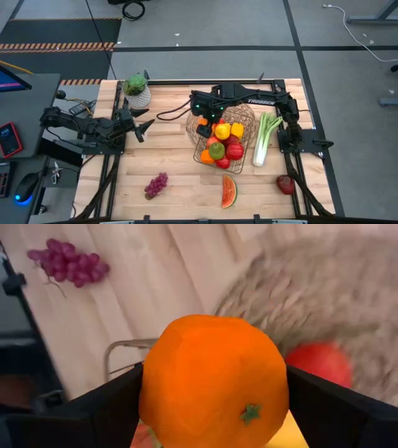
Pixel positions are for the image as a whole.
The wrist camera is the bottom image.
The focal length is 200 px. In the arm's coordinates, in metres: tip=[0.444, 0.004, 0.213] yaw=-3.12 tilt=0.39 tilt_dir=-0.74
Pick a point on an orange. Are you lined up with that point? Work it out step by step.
Orange: pixel (214, 382)
Spot straight below the gripper: (217, 370)
Offset right in the image ~ 0.006 m
Offset up in the image ~ 0.005 m (measured parallel to the ground, though from here the point appears below the landing spot)
Image right, in the arm's axes = (cos(yaw), sin(yaw)) = (cos(-3.12), sin(-3.12)) = (-1.000, -0.022)
Image up, in the arm's axes = (-sin(yaw), cos(yaw)) = (0.022, -1.000)
Move = offset right * image right + offset up * image up = 0.006 * (-1.000, -0.022) + 0.005 * (0.022, -1.000) = (-0.006, -0.005) m
Target = tip + move = (0.444, 0.004) + (-0.006, -0.005) = (0.438, -0.001) m
Distance to move = sqrt((-0.006)**2 + (-0.005)**2) = 0.008 m
Lined up (within 0.02 m)? 0.008 < 0.02, so yes
